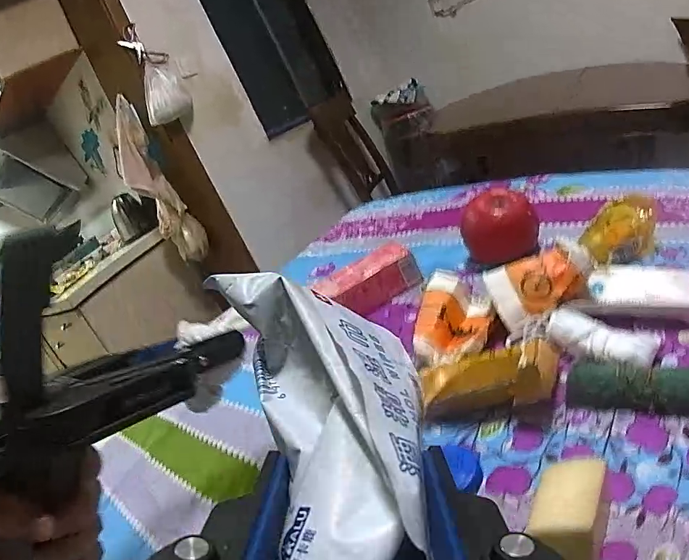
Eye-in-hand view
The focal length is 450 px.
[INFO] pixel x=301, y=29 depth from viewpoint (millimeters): 2030
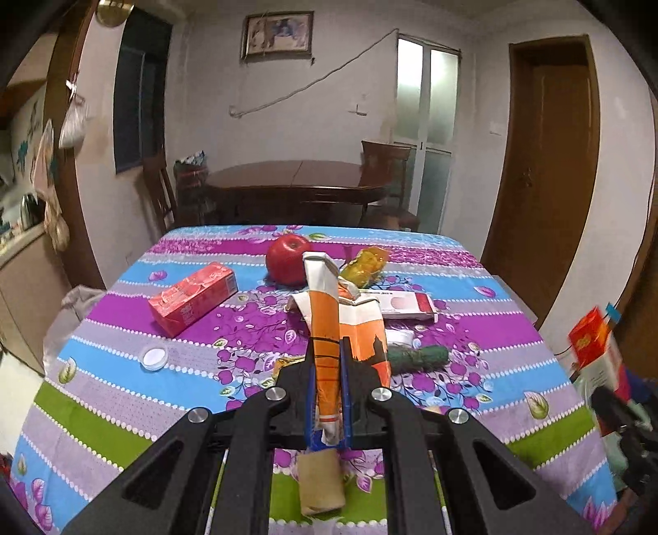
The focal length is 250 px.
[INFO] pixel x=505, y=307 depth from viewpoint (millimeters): 345
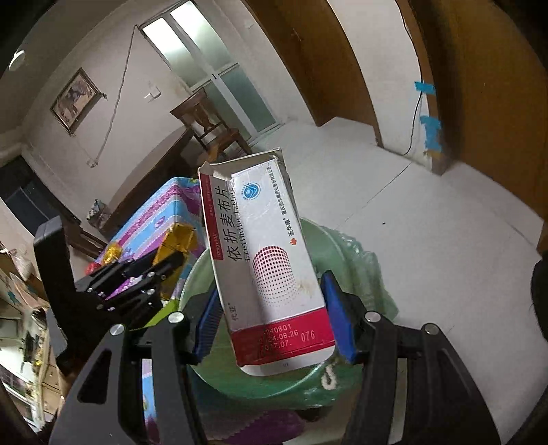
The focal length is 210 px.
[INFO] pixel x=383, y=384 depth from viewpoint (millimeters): 41
